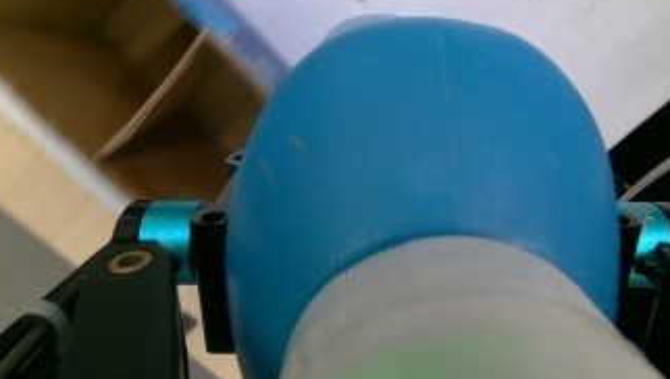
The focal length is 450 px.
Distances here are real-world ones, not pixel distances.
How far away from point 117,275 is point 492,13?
1.247 feet

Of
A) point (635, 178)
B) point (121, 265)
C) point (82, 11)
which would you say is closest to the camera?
point (121, 265)

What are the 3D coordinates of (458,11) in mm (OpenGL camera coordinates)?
(106, 152, -375)

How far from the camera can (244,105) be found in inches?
15.74

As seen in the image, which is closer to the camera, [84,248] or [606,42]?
[606,42]

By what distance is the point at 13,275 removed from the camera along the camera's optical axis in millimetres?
1149

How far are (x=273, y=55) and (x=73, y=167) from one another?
0.218 metres

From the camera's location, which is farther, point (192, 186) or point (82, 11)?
point (82, 11)

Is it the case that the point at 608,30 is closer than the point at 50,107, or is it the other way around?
the point at 50,107

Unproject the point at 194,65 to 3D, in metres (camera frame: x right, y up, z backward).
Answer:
(-0.083, 0.074, -0.268)

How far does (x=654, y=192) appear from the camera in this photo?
0.498 metres

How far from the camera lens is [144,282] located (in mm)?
78

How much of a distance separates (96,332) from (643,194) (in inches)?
22.86

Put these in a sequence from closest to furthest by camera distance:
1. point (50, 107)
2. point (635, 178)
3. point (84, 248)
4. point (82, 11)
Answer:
point (50, 107)
point (82, 11)
point (84, 248)
point (635, 178)

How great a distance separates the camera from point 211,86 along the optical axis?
0.393 m

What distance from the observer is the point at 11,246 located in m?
1.123

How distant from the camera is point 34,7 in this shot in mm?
284

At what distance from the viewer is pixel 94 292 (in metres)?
0.075

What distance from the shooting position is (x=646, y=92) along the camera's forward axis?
0.394m

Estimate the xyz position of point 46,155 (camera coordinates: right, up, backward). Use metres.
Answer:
(-0.267, 0.032, -0.427)

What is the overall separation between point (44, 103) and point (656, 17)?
467 mm

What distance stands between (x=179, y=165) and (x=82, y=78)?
0.280ft

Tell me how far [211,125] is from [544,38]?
0.303m
